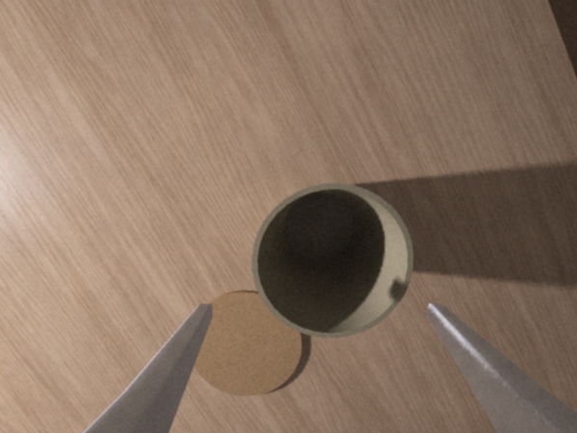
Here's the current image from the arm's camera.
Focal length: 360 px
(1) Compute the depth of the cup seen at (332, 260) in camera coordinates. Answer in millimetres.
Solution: approximately 269 mm
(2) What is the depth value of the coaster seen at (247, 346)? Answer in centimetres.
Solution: approximately 28.9 cm
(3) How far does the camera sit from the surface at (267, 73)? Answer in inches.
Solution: approximately 10.0 in
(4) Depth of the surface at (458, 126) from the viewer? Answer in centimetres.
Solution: approximately 25.9 cm
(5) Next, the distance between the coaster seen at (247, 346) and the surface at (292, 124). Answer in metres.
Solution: approximately 0.179 m
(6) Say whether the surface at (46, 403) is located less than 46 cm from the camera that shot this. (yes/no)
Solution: yes
